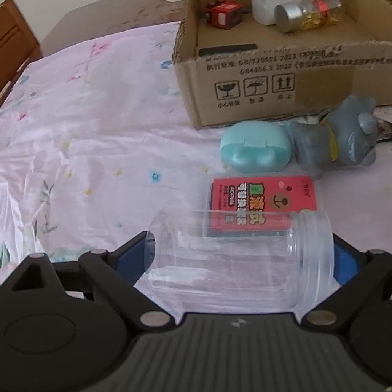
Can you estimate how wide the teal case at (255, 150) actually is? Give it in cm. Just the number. 5.8
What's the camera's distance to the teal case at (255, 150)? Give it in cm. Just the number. 22.0
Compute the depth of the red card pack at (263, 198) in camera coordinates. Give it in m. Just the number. 0.206
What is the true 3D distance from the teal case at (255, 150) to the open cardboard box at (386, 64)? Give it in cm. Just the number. 14.6
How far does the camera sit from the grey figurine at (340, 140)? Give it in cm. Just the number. 19.7
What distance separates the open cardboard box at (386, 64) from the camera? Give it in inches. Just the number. 8.7
